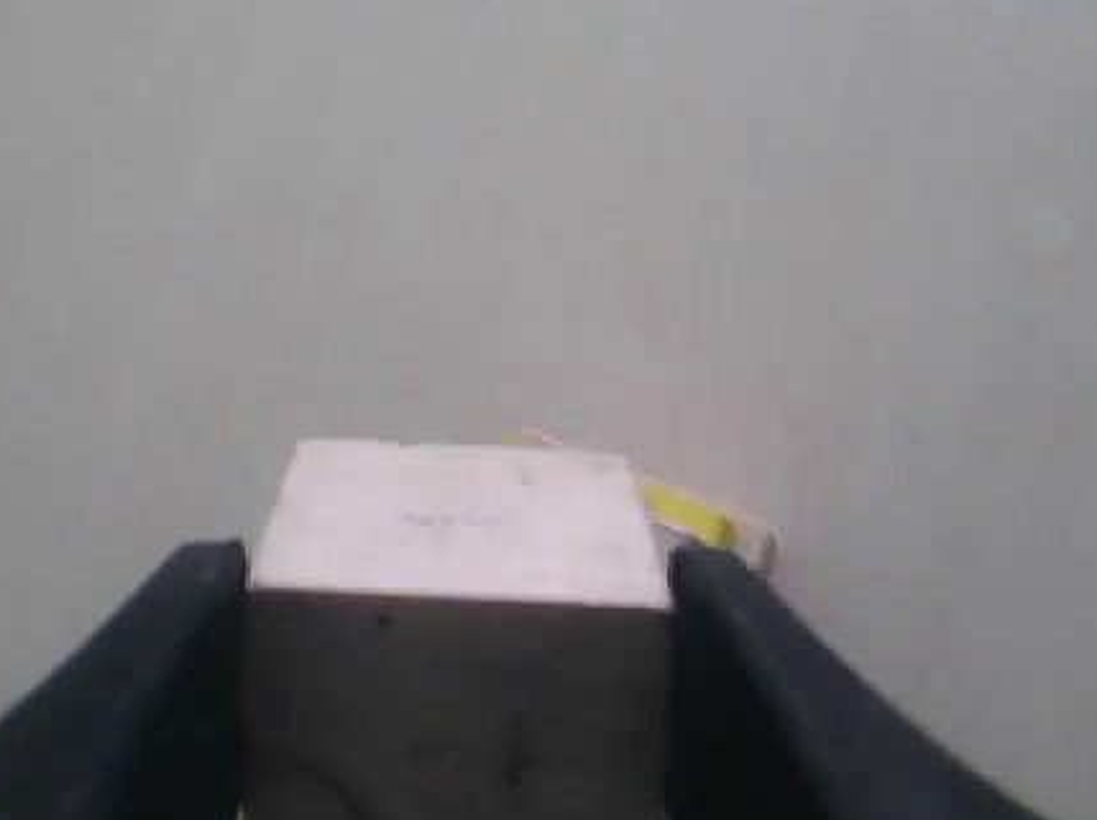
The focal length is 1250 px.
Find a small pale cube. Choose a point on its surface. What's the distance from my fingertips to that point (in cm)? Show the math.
Where the fingertips would meet: at (472, 640), depth ≈ 12.0 cm
Small pale cube: at (456, 670), depth ≈ 9.9 cm
Ahead = object depth − fingertip depth = 9.9 − 12.0 = -2.1 cm
Right of the fingertips ≈ -0.2 cm
Down from the fingertips ≈ -0.3 cm
Distance = √(ahead² + right² + down²) = √((-2.1)² + (-0.2)² + (-0.3)²) = 2.1 cm
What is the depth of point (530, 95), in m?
0.492
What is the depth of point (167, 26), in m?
0.541
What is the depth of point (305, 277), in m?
0.498
